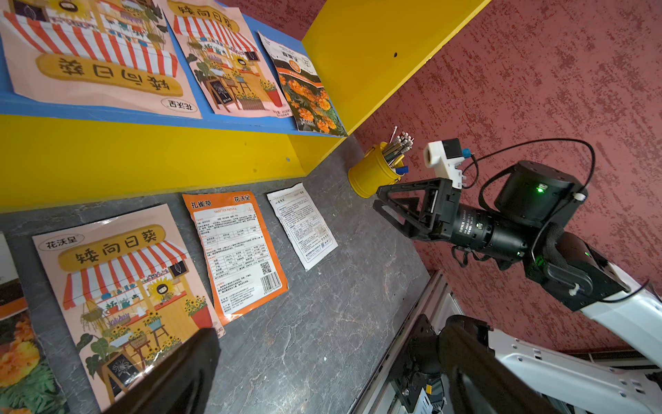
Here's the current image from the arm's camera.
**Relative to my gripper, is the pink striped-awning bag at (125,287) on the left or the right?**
left

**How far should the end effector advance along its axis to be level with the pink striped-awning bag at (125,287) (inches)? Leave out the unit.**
4.8

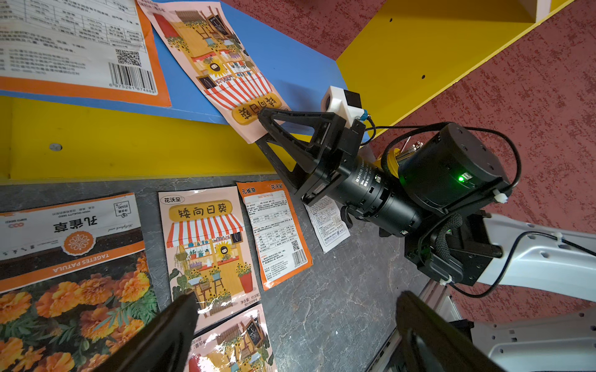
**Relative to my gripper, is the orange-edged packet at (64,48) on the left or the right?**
left

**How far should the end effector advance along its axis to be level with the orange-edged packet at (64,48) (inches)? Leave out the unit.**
4.7

